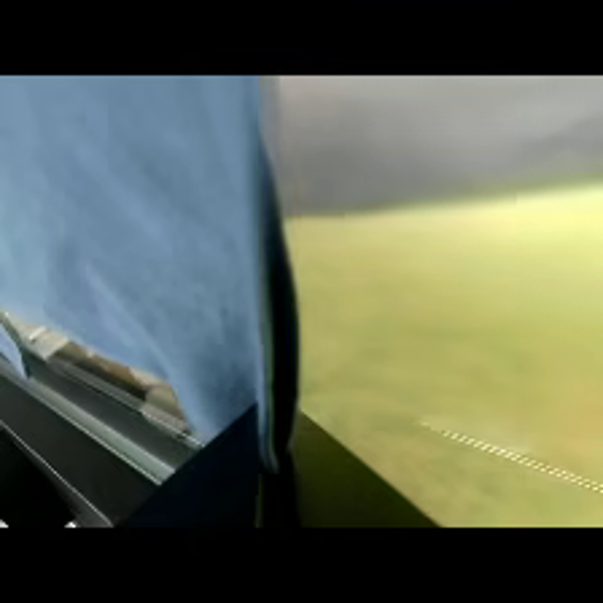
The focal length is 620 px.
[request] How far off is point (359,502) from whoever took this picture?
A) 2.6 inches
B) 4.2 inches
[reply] B)
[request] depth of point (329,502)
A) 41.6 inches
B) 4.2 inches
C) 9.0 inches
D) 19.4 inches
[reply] B)
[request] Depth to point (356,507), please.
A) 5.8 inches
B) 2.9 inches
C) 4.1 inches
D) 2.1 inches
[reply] C)
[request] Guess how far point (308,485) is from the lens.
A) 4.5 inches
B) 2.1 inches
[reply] A)
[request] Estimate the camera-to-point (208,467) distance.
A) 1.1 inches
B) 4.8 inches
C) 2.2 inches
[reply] B)
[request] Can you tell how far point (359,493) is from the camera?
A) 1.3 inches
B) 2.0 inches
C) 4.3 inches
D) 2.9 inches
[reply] C)
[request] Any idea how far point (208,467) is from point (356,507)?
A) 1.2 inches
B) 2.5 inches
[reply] A)
